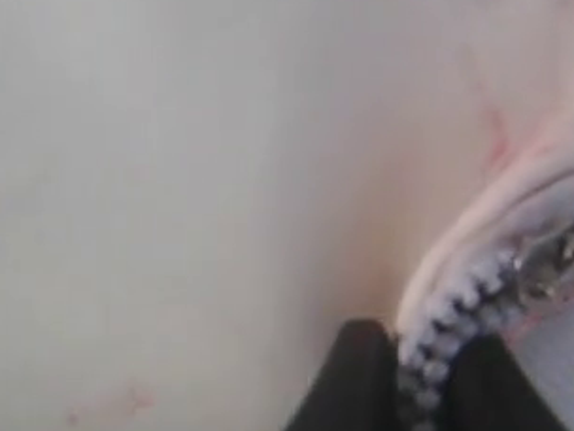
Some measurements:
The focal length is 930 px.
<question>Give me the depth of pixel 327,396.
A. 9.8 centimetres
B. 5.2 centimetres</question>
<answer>A</answer>
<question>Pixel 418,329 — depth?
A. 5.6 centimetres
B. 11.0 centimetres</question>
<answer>B</answer>
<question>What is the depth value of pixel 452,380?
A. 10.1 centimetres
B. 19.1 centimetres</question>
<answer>A</answer>
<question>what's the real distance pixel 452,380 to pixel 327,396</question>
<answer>1.4 centimetres</answer>
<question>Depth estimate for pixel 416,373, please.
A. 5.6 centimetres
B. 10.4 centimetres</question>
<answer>B</answer>
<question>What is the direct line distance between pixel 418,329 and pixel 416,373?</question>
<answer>0.7 centimetres</answer>
